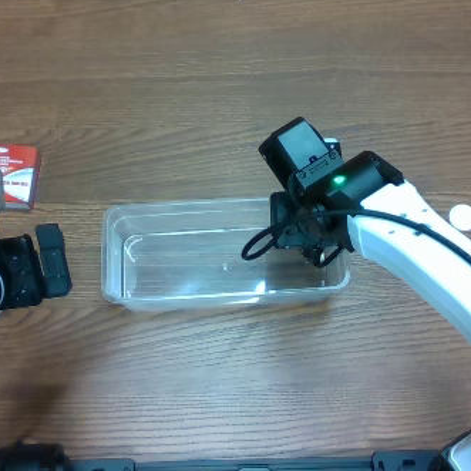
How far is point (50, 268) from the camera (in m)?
0.594
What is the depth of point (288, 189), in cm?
67.8
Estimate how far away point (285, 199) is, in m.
0.766
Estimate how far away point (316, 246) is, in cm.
76.6
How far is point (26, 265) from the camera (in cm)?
57.2
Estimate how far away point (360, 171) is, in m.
0.589
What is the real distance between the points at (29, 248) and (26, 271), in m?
0.022
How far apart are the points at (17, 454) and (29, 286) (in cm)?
22.7
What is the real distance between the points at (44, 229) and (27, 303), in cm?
6.8
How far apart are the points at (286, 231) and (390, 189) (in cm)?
21.4
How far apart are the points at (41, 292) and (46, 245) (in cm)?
4.4
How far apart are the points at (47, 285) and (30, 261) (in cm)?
3.7
